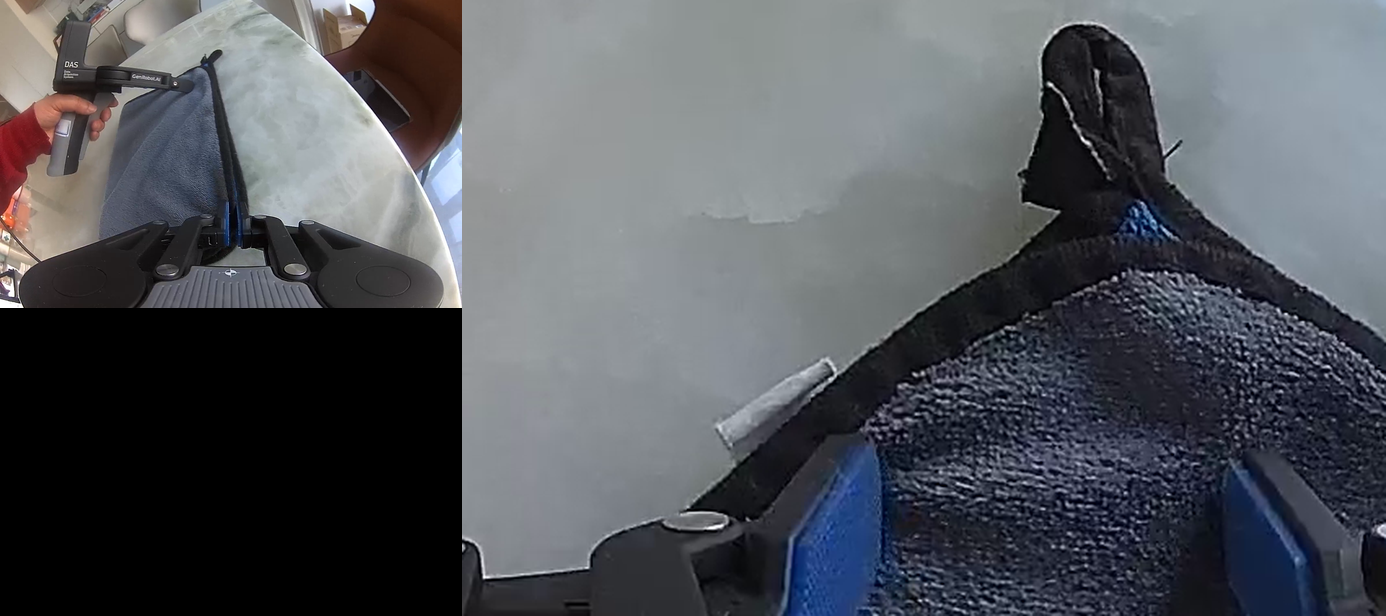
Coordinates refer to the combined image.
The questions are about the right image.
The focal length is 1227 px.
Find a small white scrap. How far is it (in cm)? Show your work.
Pixel: (773, 405)
Edges: (723, 445), (837, 370)
Apparent span = sqrt((837 - 723)^2 + (445 - 370)^2) = 136 px
Real span ≈ 2.1 cm
Depth = focal length * real span / apparent span = 1227 * 2.1 / 136 = 18.9 cm
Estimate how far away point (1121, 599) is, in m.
0.154
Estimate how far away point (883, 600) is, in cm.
15.4
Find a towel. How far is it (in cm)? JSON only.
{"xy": [1096, 458], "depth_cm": 16.5}
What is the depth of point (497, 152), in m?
0.208
